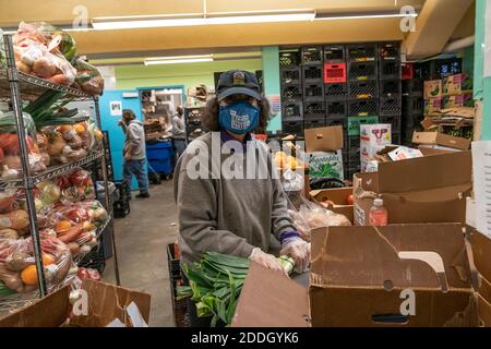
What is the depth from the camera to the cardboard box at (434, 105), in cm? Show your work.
Edge pixels: (424, 105), (442, 105)
Actual span across the line of sight ≈ 27.3 cm
Apparent span = 442 - 424 = 18 px
Focal length ≈ 370 px
Distance from the camera = focal length * actual span / apparent span = 370 * 27.3 / 18 = 561.2 cm
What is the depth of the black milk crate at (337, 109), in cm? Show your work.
Edge pixels: (326, 109), (346, 109)
Actual span across the line of sight ≈ 29.6 cm
Apparent span = 346 - 326 = 20 px
Distance from the camera = focal length * actual span / apparent span = 370 * 29.6 / 20 = 547.6 cm
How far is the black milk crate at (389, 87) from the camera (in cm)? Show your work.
Edge pixels: (379, 88), (400, 88)
Actual span across the line of sight ≈ 31.6 cm
Apparent span = 400 - 379 = 21 px
Distance from the camera = focal length * actual span / apparent span = 370 * 31.6 / 21 = 556.8 cm
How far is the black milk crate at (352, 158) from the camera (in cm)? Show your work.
Edge pixels: (351, 147), (351, 169)
Actual span across the line of sight ≈ 34.0 cm
Apparent span = 169 - 147 = 22 px
Distance from the camera = focal length * actual span / apparent span = 370 * 34.0 / 22 = 571.8 cm
